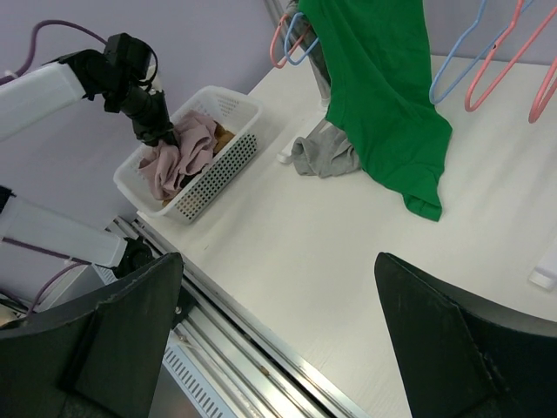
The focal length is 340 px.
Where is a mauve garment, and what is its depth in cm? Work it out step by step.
Location: (165, 165)
Endpoints: (149, 184), (215, 122)
Size in the image = √((215 - 149)² + (184 - 122)²) = 91 px
Actual size ≈ 19.4 cm
Distance = focal length · actual size / size in the image = 340 · 19.4 / 91 = 72.5 cm
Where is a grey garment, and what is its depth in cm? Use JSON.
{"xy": [324, 154], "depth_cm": 70.9}
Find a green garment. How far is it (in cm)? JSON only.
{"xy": [374, 39], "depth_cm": 52.3}
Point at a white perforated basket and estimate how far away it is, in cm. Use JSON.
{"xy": [232, 109], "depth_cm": 87.7}
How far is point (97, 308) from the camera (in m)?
0.08
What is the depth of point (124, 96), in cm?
57.3
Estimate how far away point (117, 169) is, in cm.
86.3
